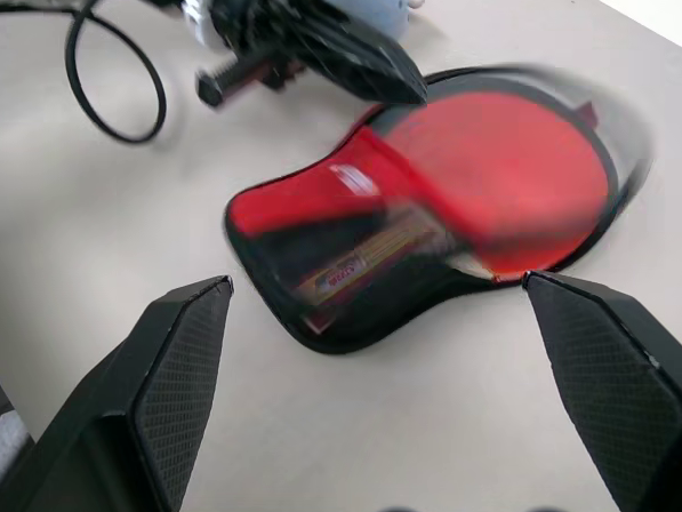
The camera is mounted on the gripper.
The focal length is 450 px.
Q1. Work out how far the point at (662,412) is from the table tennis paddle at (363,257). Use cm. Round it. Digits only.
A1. 19

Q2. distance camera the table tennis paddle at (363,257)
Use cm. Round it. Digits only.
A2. 25

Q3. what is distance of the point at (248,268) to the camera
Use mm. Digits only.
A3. 248

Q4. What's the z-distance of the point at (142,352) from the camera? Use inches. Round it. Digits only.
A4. 3

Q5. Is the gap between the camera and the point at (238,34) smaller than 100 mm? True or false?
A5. false

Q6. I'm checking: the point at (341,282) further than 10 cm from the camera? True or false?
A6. true

